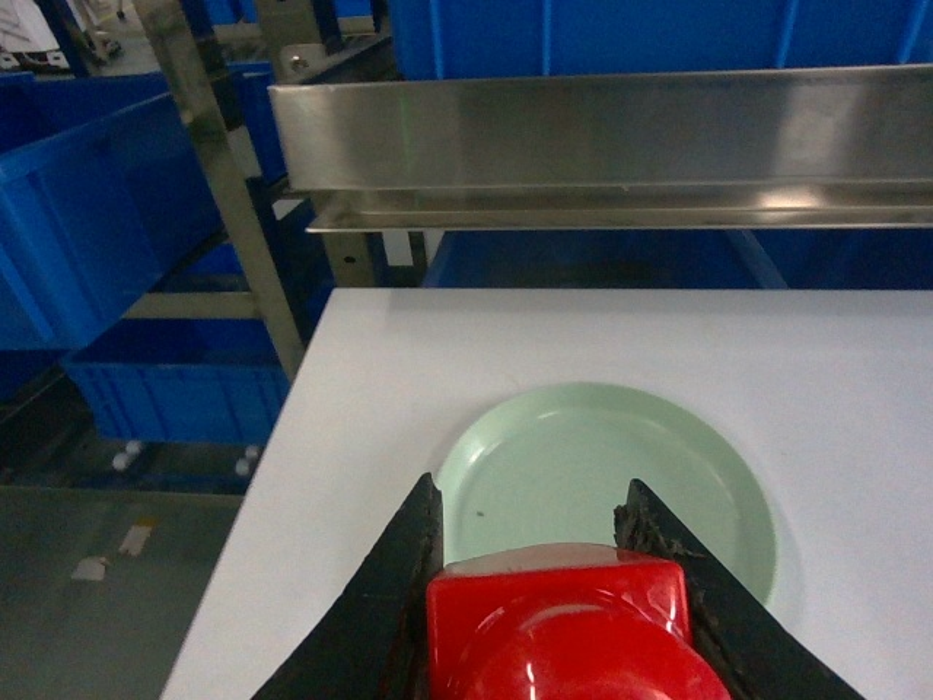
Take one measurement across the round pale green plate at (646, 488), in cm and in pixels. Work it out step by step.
Actual span ≈ 17.9 cm
Edge pixels: (445, 463), (766, 503)
Span in pixels = √((766 − 445)² + (503 − 463)²) = 323 px
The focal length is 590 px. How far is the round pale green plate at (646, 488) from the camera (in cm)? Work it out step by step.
Distance from the camera = focal length × actual span ÷ span in pixels = 590 × 17.9 ÷ 323 = 32.7 cm
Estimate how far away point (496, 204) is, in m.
0.41
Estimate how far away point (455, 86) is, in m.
0.36
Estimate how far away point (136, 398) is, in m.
0.97
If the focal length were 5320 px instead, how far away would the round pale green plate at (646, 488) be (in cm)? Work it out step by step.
Distance from the camera = focal length × actual span ÷ span in pixels = 5320 × 17.9 ÷ 323 = 294.8 cm
